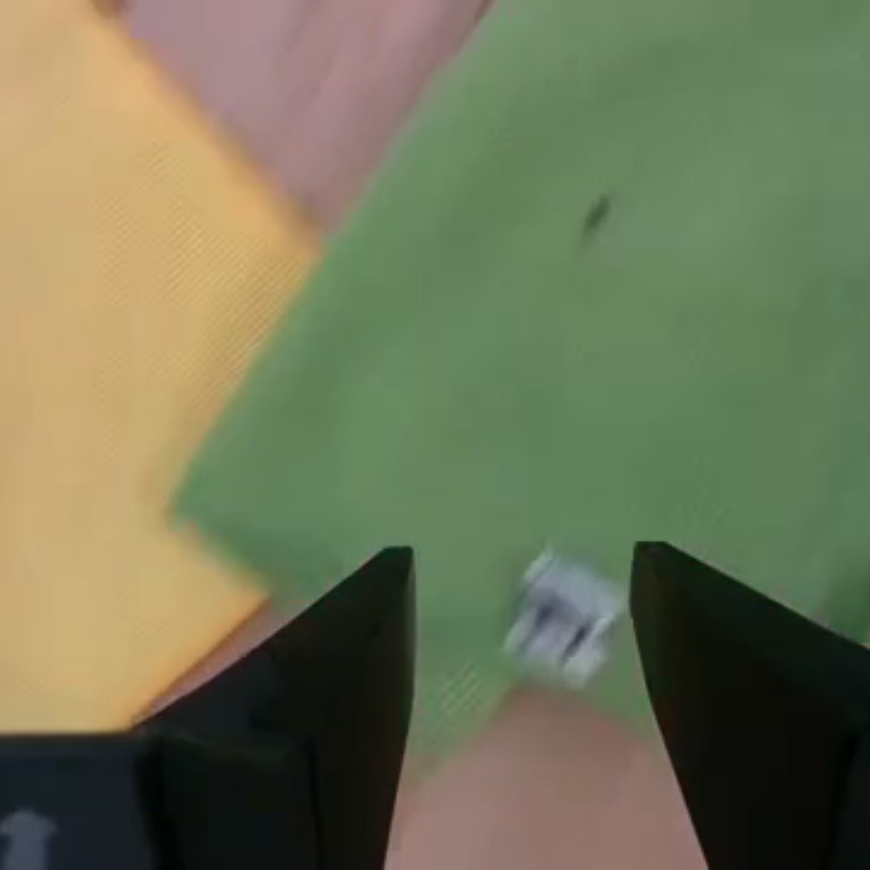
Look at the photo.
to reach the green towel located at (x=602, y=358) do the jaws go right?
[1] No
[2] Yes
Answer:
2
